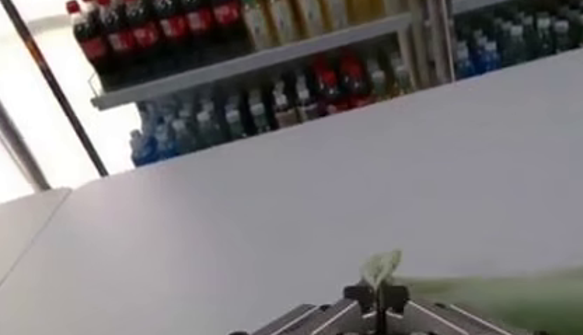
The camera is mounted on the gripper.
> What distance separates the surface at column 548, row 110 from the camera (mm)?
467 millimetres
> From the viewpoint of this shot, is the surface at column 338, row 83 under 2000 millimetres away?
Yes
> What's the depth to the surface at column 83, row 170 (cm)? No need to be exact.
215 centimetres
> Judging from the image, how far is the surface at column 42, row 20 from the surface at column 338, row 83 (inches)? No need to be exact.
45 inches
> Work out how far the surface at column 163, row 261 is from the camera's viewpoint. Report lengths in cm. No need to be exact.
44 centimetres
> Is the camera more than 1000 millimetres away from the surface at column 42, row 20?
Yes
